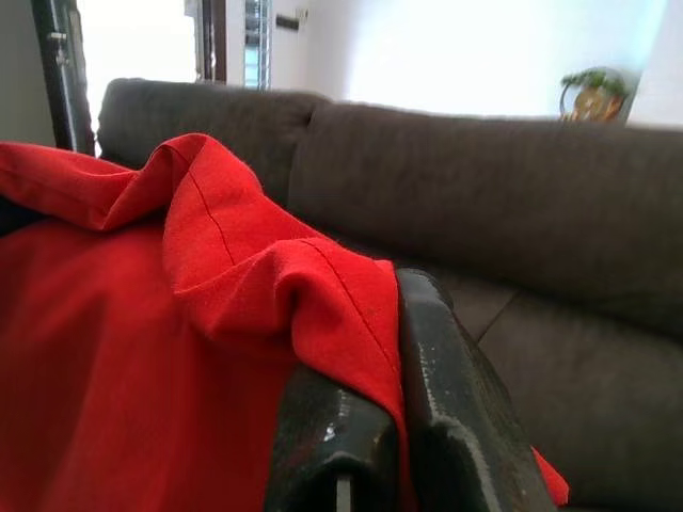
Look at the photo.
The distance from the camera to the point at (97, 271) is 13.3 centimetres.
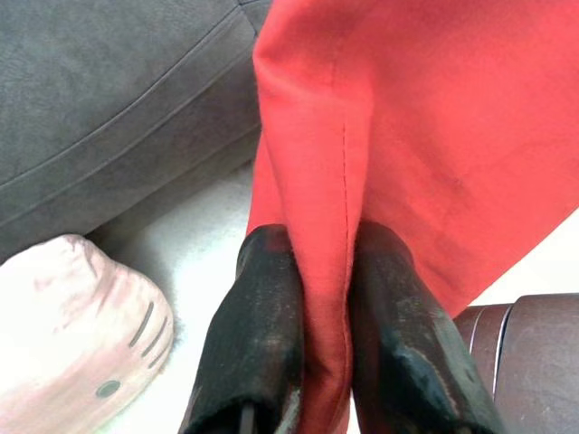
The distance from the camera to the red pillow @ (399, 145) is 9.0 centimetres.
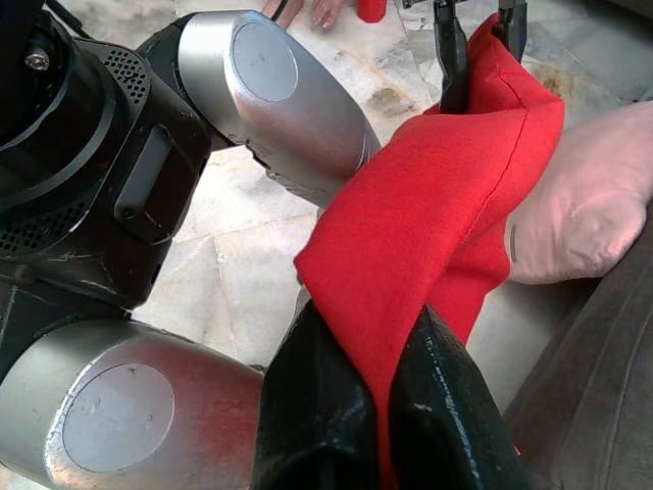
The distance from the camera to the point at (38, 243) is 17.8 centimetres.
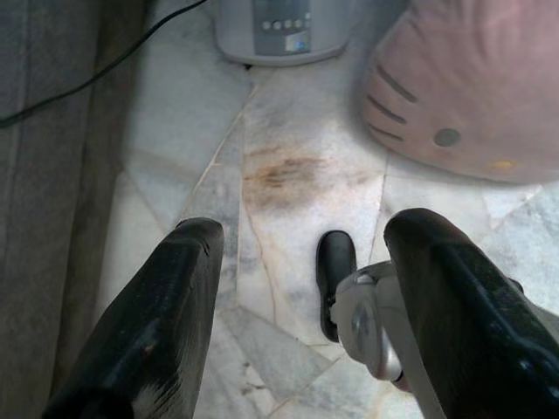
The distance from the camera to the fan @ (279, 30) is 58.7 centimetres.
